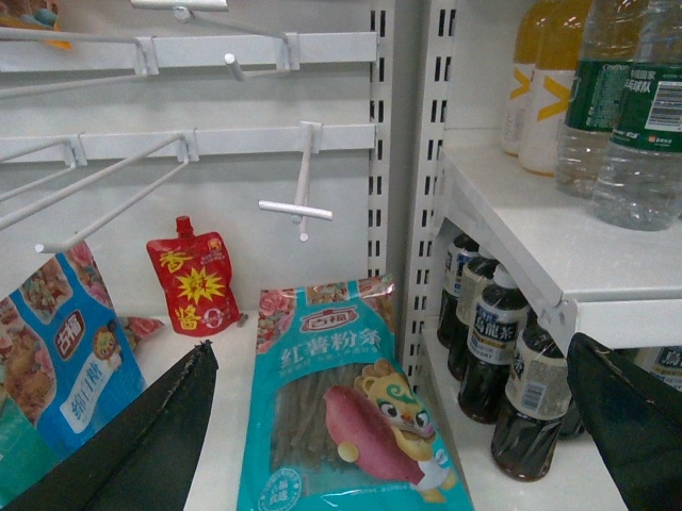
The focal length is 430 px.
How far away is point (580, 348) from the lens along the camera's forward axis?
9.5cm

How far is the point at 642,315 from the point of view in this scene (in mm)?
256

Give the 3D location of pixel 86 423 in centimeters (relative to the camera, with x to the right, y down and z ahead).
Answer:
(-21.4, 12.7, 34.4)

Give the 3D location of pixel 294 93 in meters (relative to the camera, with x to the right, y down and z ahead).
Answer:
(-0.066, -0.205, 0.503)

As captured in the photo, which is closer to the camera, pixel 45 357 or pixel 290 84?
pixel 45 357

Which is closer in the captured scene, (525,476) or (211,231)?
(525,476)

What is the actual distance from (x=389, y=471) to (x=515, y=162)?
1.169 feet

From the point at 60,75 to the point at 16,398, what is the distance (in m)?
0.363

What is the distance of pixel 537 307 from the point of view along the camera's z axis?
292 mm

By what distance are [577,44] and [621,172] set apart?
0.471 feet

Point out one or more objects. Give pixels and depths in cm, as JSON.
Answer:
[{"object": "teal snack packet", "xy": [341, 416], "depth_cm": 41.5}]

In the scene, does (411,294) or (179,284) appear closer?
(179,284)

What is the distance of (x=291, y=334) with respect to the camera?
56.0cm

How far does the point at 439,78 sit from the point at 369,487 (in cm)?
45.4

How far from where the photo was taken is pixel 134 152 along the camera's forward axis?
1.645ft

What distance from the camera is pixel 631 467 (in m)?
0.082

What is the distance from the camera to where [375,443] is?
393mm

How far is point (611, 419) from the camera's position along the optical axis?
86 mm
